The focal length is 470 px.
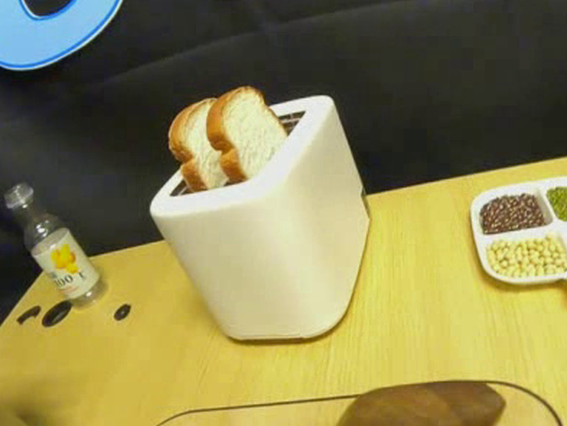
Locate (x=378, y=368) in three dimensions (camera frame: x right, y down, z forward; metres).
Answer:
(0.070, 0.134, 0.328)

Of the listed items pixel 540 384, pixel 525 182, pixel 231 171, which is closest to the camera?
pixel 540 384

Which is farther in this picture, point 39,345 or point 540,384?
point 39,345

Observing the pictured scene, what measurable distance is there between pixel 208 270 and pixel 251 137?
4.77 inches

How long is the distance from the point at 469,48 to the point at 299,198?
0.389 meters

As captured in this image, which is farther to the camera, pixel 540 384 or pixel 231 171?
pixel 231 171

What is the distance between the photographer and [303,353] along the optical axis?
0.374 meters

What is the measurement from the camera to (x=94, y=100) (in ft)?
2.002

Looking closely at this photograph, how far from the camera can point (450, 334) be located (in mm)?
330

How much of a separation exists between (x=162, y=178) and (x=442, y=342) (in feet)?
1.602

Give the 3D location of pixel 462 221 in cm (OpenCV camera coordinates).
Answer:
(18.4, 0.9, 45.4)

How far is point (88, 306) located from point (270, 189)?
39.7cm

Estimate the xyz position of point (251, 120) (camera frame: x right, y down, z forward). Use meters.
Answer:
(-0.027, -0.084, 0.366)

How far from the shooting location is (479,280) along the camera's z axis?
1.214ft

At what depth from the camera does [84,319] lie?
55.0 cm

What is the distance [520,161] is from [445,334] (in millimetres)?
410

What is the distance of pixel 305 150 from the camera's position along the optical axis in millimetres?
354

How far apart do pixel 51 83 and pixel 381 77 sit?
468mm

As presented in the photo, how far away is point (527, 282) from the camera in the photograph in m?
0.333

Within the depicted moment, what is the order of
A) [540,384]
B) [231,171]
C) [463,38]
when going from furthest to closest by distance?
[463,38] > [231,171] > [540,384]

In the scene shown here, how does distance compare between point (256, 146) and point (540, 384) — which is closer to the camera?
point (540, 384)

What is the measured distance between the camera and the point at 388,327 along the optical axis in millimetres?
364

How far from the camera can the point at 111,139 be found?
640 millimetres
